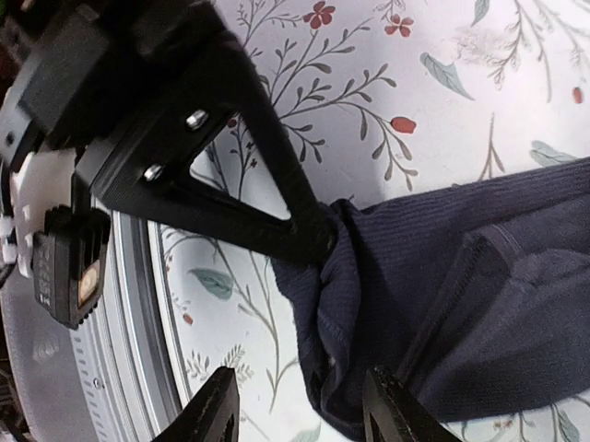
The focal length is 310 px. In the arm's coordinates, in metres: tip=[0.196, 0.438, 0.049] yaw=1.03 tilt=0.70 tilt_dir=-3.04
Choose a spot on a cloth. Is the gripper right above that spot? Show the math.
Cloth: pixel (455, 287)
Going straight down, the gripper lands at: (332, 353)
Offset right in the image ~ 0.049 m
Offset up in the image ~ 0.026 m
Image right, in the arm's axes = (cos(yaw), sin(yaw)) = (cos(1.03), sin(1.03)) = (0.515, 0.857)
Image up, in the arm's axes = (-sin(yaw), cos(yaw)) = (-0.857, 0.515)
Move = offset right * image right + offset up * image up = 0.049 * (0.515, 0.857) + 0.026 * (-0.857, 0.515) = (0.003, 0.055) m
Target = tip + move = (0.196, 0.438) + (0.003, 0.055) = (0.199, 0.493) m
Length of the move = sqrt(0.003**2 + 0.055**2) = 0.055 m
Lined up (within 0.02 m)? 0.055 >= 0.02, so no
